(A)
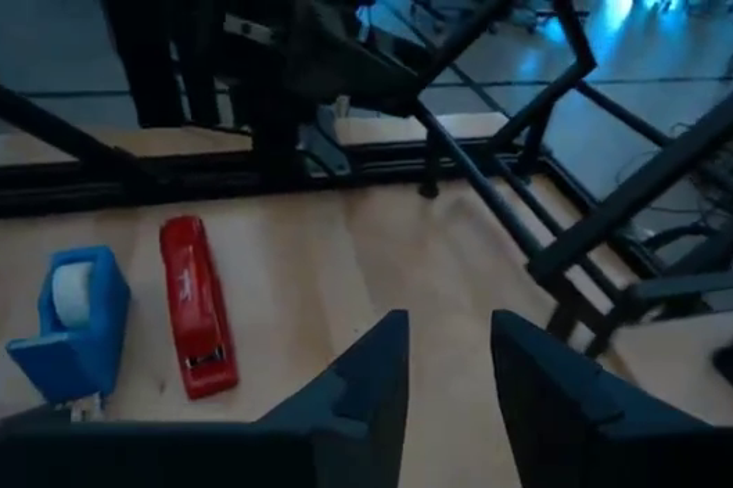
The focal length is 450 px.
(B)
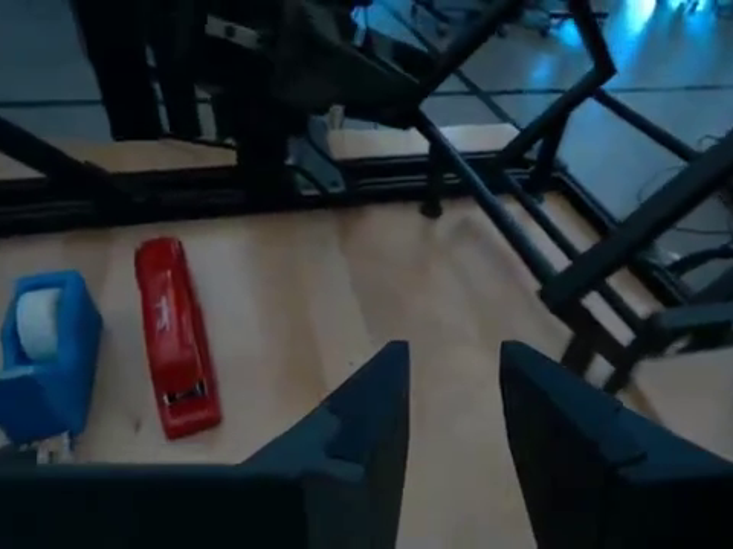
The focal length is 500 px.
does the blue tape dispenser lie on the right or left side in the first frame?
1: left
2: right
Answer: 1
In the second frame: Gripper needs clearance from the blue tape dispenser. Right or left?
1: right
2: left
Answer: 1
